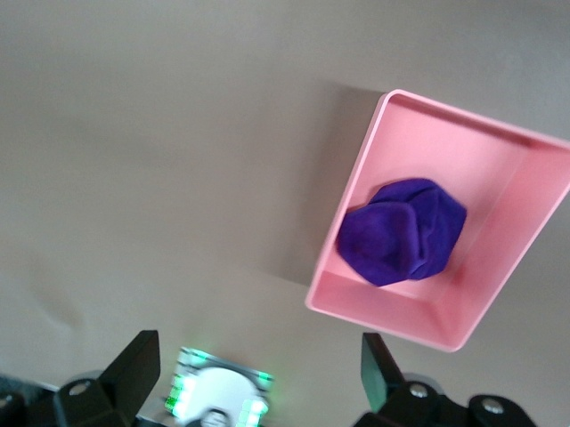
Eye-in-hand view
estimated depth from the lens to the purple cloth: 50.2 centimeters
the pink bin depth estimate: 48.2 centimeters
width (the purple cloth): 15.7 centimeters
